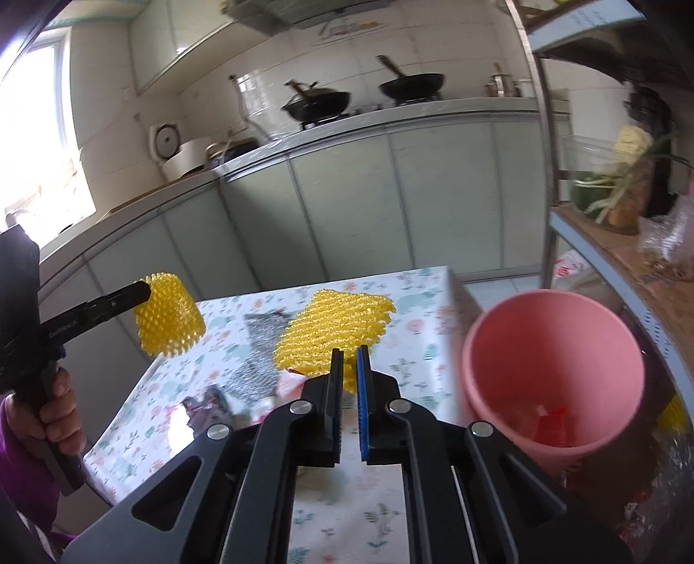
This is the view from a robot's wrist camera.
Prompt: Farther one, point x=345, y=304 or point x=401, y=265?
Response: point x=401, y=265

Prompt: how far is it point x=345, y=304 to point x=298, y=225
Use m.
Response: 1.007 m

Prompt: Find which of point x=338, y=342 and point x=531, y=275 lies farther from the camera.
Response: point x=531, y=275

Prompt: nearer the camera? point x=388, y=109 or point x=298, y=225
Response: point x=388, y=109

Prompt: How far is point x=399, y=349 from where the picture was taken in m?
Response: 0.302 m

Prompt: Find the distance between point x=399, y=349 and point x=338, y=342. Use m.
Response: 0.176 m

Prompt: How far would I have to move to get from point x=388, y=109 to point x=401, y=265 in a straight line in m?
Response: 0.633 m

